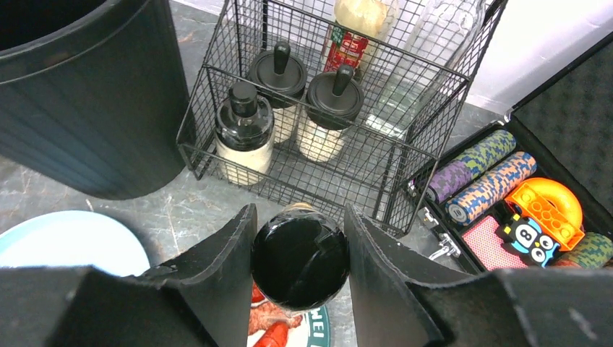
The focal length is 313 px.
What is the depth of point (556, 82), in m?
0.434
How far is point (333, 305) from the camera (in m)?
0.386
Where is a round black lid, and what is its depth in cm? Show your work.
Position in the image: (300, 263)
Opposite edges: (259, 290), (341, 229)
Apparent span = √((341 − 259)² + (290 − 229)²) = 102 px
Physical span ≈ 4.2 cm
Depth = focal length × physical span / apparent span = 313 × 4.2 / 102 = 12.9 cm
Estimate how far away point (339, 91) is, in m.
0.320
